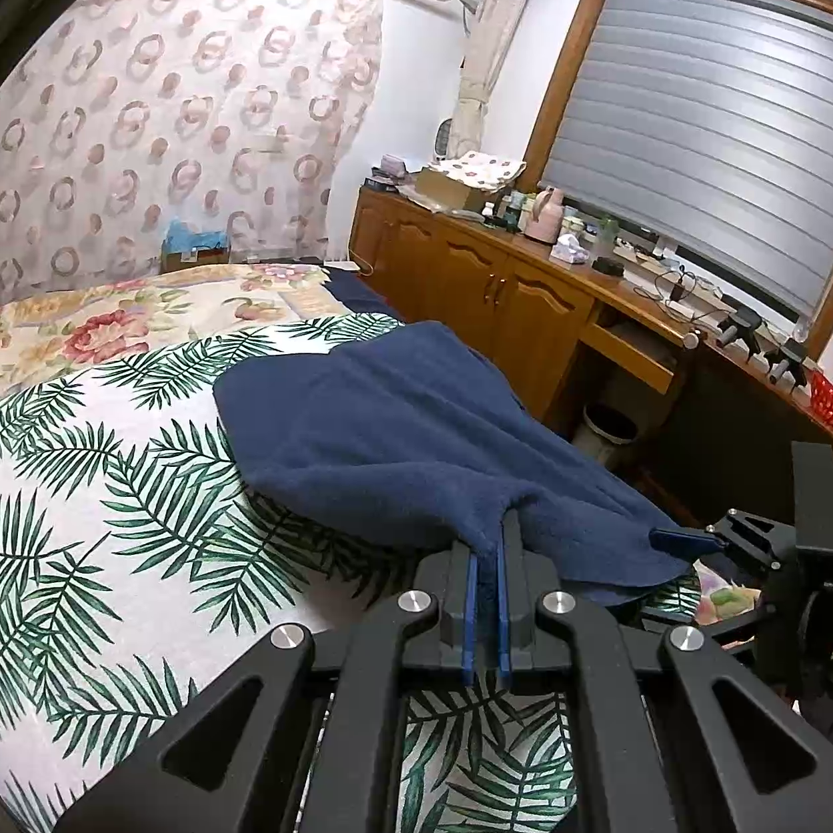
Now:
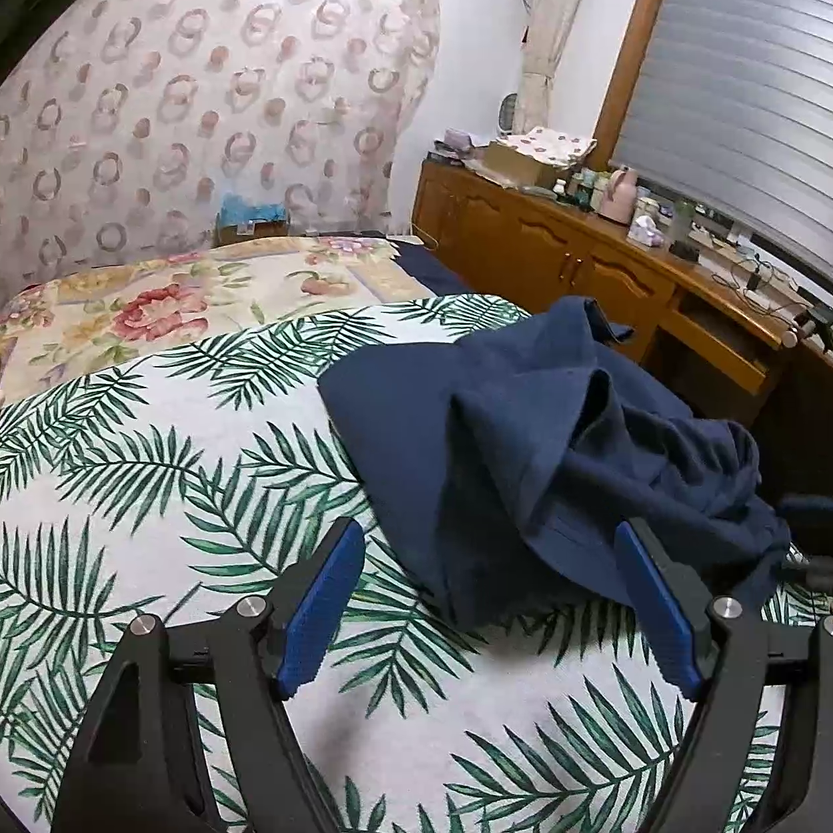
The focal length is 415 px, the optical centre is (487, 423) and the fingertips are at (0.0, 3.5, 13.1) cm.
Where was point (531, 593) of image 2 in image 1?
[349, 548]
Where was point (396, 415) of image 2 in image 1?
[265, 411]
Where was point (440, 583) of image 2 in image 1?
[281, 535]
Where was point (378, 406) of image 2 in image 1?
[253, 404]
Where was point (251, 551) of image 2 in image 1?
[147, 510]
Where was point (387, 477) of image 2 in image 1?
[252, 458]
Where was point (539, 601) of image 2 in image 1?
[355, 555]
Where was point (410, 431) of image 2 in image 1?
[273, 423]
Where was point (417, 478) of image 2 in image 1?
[271, 457]
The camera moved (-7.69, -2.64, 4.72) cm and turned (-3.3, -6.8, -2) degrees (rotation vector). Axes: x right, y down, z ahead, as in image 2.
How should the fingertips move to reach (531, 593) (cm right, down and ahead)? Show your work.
In image 1: (349, 548)
Lens distortion: too large to triangulate
Depth ≈ 16.3 cm
Right of the camera ≈ 1.9 cm
Down from the camera ≈ 7.1 cm
From the fingertips = (right, down, depth) - fingertips = (1.9, 7.1, 16.3) - (0.0, 3.5, 13.1) = (1.9, 3.6, 3.2) cm
If I closed now, would that point be between the fingertips? no
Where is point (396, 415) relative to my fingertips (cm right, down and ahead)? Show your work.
In image 1: (265, 411)
Lens distortion: too large to triangulate
Depth ≈ 24.9 cm
Right of the camera = (x - centre x) · depth / focal length = (396 - 487) · 24.9 / 415 = -5.5 cm
Down from the camera = (y - centre y) · depth / focal length = (415 - 423) · 24.9 / 415 = -0.5 cm
From the fingertips = (right, down, depth) - fingertips = (-5.5, -0.5, 24.9) - (0.0, 3.5, 13.1) = (-5.5, -4.0, 11.8) cm
If I closed now, would that point be between the fingertips? no
